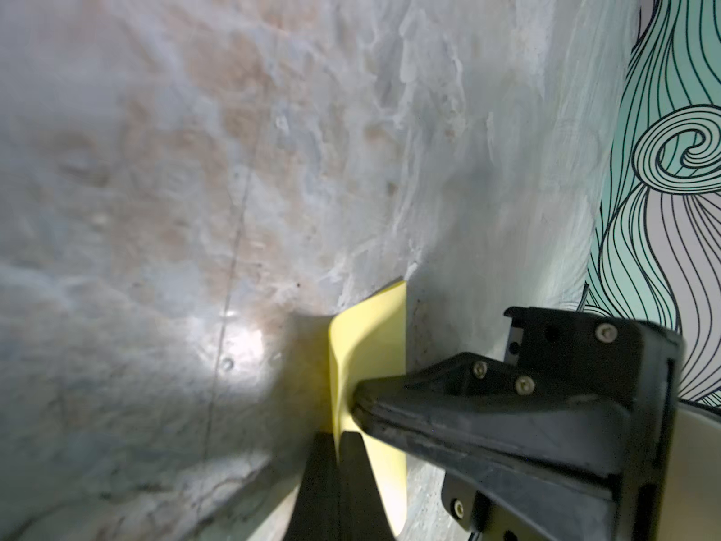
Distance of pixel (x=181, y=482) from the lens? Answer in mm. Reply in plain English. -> About 63mm.
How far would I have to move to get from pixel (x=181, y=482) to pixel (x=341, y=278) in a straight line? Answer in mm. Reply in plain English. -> 60mm or so.
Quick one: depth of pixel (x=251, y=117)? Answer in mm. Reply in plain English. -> Looks like 62mm.
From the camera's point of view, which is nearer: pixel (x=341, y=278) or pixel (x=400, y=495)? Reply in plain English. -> That would be pixel (x=341, y=278).
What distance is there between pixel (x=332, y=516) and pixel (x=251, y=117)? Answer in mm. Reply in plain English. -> Straight line: 83mm.
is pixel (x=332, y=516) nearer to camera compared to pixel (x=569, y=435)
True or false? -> True
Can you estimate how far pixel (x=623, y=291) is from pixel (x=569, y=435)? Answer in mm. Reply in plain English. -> Best guess: 662mm.
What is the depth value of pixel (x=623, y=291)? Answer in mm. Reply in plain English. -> Close to 604mm.
